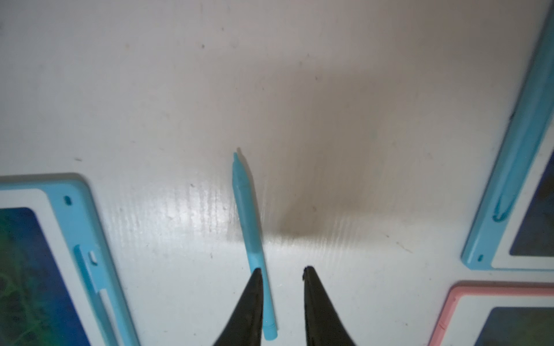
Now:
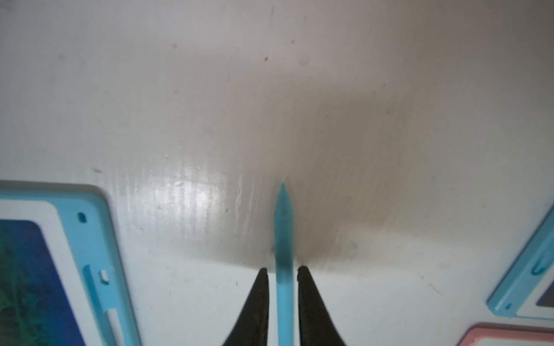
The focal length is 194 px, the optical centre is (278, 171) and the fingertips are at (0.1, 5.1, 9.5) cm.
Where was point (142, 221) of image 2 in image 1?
[120, 201]
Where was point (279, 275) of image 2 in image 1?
[247, 245]
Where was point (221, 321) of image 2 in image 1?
[202, 295]
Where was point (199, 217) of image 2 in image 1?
[169, 194]
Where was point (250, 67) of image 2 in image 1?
[191, 55]
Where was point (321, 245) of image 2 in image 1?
[282, 210]
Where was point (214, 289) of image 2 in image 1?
[192, 263]
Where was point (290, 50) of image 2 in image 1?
[222, 36]
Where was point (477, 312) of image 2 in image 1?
[455, 270]
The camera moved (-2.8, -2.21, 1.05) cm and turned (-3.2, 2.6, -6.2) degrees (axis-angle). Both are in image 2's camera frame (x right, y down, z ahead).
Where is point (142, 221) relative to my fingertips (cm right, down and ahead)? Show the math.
Match in image 1: (120, 201)
Lens distortion: small
Corrected for the turn = (120, 201) rotated by (3.2, -2.6, 6.2) degrees = (104, 173)
Shift in y = 173 − 221 = -48 px
Pixels from centre = 173 − 171 = 2 px
Depth = (focal length × move down − pixels from centre × move ahead) / shift = (194 × (-2.21) − 2 × 1.05) / (-48) = (-428.74 − 2.1) / (-48) = -430.84 / (-48) = 9.0 cm
Right of the camera = (x − centre x) × depth / focal length = (142 − 278) × 9.0 / 194 = -6.3 cm
Down from the camera = (y − centre y) × depth / focal length = (221 − 171) × 9.0 / 194 = 2.3 cm
Offset = (right, down, depth) − fingertips = (-6.3, 2.3, 9.0) − (0.1, 5.1, 9.5) = (-6.4, -2.8, -0.5) cm
Between the fingers? no
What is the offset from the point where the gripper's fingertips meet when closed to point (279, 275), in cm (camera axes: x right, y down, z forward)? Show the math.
Match in image 1: (247, 245)
Lens distortion: small
Corrected for the turn = (247, 245) rotated by (3.2, -2.6, 6.2) degrees = (231, 229)
Shift in x = 231 − 279 = -48 px
Pixels from centre = 231 − 278 = -47 px
Depth = (focal length × move right − pixels from centre × move ahead) / shift = (194 × (-2.8) − (-47) × 1.05) / (-48) = (-543.2 − (-49.35)) / (-48) = -493.85 / (-48) = 10.3 cm
Right of the camera ≈ 0.1 cm
Down from the camera ≈ 5.2 cm
Offset = (right, down, depth) − fingertips = (0.1, 5.2, 10.3) − (0.1, 5.1, 9.5) = (0.0, 0.1, 0.8) cm
Between the fingers? maybe
